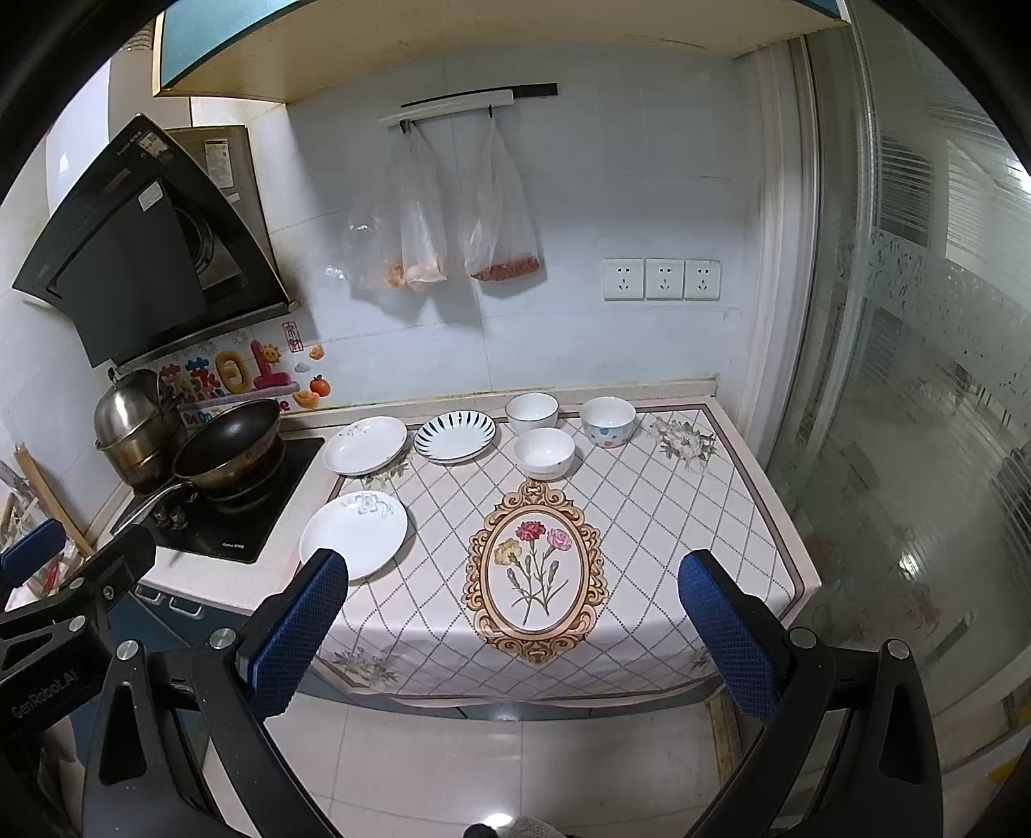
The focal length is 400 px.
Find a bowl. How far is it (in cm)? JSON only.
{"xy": [546, 452], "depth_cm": 76.3}
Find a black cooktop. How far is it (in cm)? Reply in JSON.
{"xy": [184, 522], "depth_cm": 69.9}
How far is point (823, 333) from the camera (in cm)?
56.1
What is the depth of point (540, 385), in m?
0.92
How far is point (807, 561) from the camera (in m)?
0.49
